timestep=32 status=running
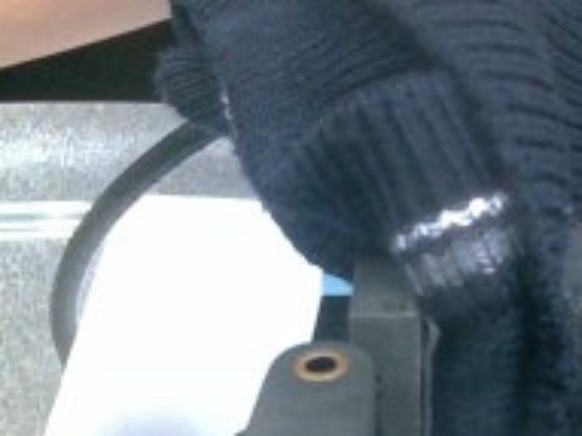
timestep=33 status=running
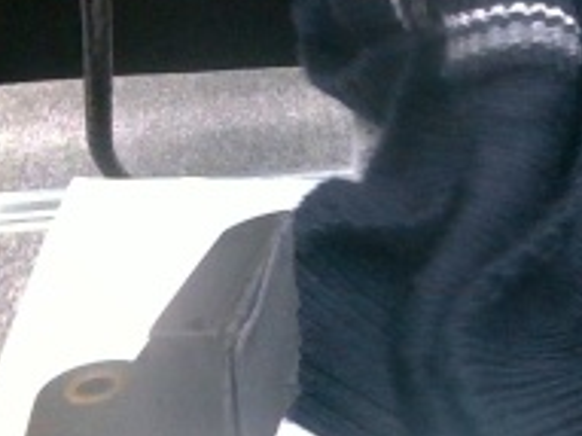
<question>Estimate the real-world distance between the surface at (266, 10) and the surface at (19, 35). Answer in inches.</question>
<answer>~17.9 in</answer>
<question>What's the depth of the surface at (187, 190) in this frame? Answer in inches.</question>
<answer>The depth is 10.9 in.</answer>
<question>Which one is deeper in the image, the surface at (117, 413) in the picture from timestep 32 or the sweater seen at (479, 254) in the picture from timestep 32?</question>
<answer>the surface at (117, 413) in the picture from timestep 32</answer>
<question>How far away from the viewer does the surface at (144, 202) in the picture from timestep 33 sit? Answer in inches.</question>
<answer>About 10.7 in.</answer>
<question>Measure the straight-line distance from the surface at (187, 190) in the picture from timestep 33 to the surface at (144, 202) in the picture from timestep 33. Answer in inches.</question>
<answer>It's about 0.7 in.</answer>
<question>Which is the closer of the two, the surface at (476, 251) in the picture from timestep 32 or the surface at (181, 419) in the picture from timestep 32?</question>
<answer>That's the surface at (476, 251) in the picture from timestep 32.</answer>
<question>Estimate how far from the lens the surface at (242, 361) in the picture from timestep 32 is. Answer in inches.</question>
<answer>Maybe 12.7 in.</answer>
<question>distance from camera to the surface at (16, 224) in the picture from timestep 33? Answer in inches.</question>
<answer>49.1 in or so.</answer>
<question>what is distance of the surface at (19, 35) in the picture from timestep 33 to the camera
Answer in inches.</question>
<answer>50.7 in from the camera.</answer>
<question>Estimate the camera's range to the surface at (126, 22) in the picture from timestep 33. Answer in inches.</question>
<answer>47.8 in.</answer>
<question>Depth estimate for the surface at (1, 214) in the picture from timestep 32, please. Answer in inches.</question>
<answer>The surface at (1, 214) in the picture from timestep 32 sits about 54.0 in away.</answer>
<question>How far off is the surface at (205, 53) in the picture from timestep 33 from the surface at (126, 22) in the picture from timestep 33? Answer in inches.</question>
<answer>I get 5.5 in.</answer>
